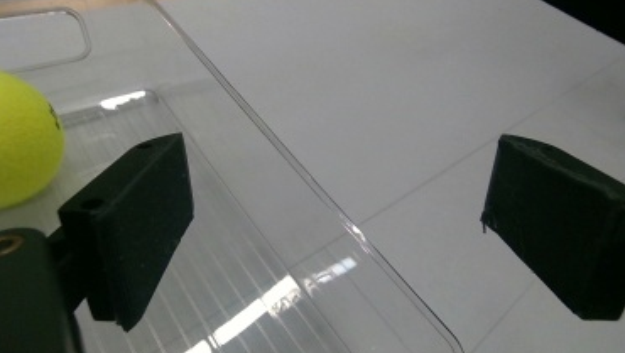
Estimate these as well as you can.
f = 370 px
From the look of it, pixel 70,43 is 29 cm from the camera.
Measured from the camera, pixel 581,222 is 7 cm away.
Comparing how far pixel 502,112 and pixel 463,277 are from the camera, the nearer is pixel 463,277.
Pixel 222,198 sits 22 cm from the camera.
Measured point to point, pixel 581,222 and pixel 222,198 are 18 cm apart.
